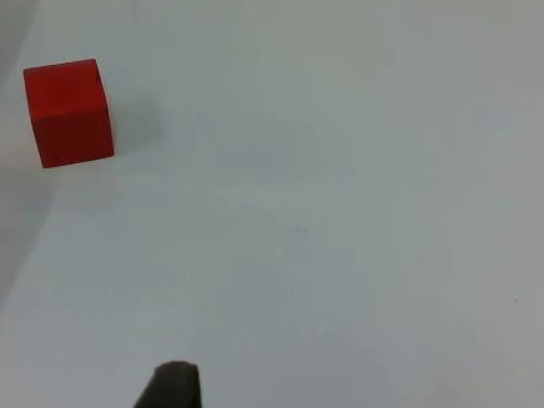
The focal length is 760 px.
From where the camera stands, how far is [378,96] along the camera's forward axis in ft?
1.882

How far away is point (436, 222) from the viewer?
0.496 metres

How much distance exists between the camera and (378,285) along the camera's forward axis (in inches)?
18.17

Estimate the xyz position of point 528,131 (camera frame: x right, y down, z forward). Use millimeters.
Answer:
(182, -52, 556)

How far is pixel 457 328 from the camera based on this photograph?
445mm

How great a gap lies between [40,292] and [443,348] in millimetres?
236

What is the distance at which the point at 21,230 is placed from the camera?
1.560 ft

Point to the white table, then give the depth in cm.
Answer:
[361,161], 52.9 cm

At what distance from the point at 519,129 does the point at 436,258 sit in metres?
0.140

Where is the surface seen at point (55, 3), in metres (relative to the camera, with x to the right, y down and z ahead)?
(-0.181, -0.168, 0.631)

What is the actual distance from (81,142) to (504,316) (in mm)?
287

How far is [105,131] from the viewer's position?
0.502 m

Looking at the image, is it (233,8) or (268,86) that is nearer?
(268,86)

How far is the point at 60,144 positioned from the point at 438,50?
1.001 ft

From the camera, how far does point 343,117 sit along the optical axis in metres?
0.557

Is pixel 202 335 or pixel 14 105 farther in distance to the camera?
pixel 14 105

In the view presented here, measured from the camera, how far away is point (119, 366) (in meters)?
0.417

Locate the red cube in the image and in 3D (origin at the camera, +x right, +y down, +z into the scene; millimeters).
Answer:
(68, 111), at (-130, -59, 481)

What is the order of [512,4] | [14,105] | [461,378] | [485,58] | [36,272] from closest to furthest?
[461,378], [36,272], [14,105], [485,58], [512,4]
